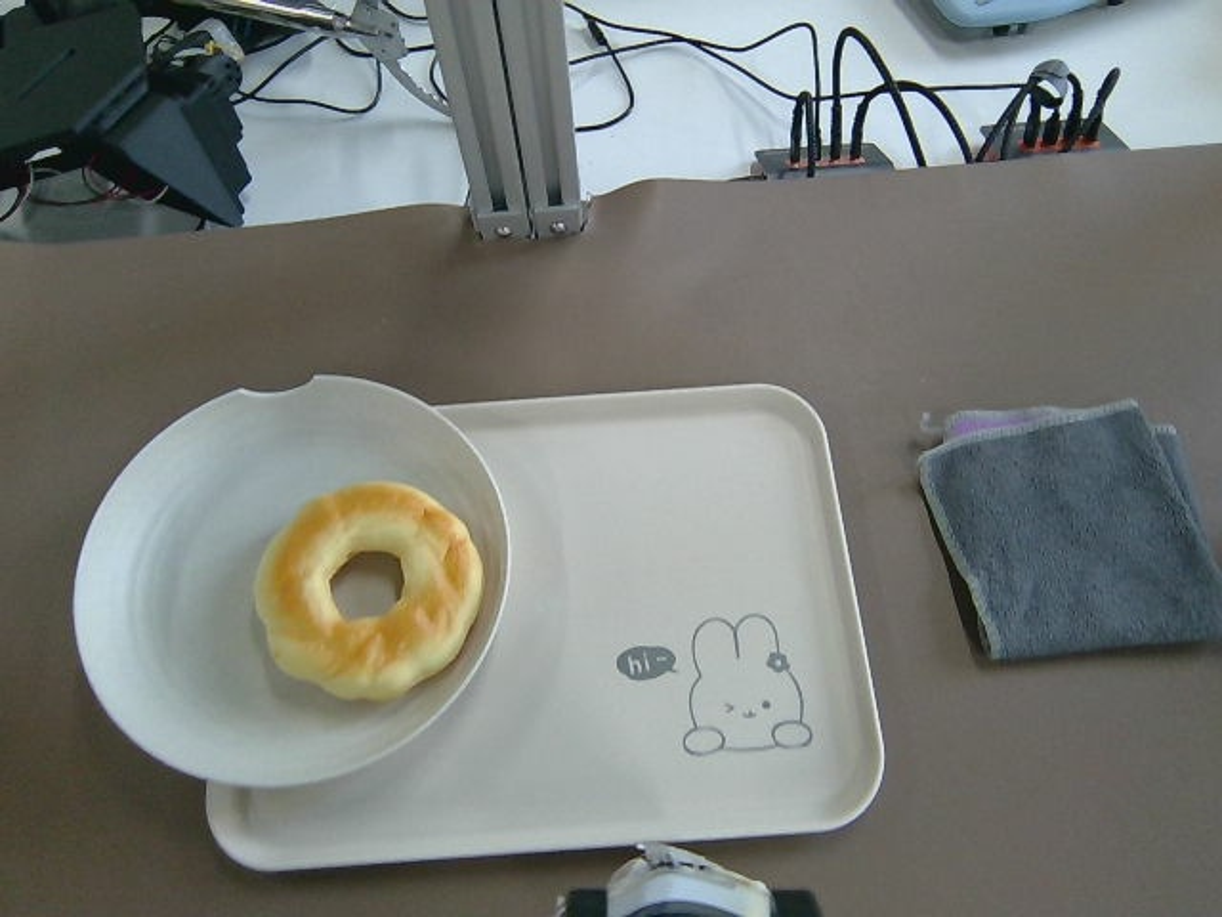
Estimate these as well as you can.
Input: Before the grasp: does the round plate at column 180, row 669 fit within a 4.9 in grip aperture?
Output: No
Input: So how far away from us is the round plate at column 180, row 669 in this picture?
Output: 16.3 in
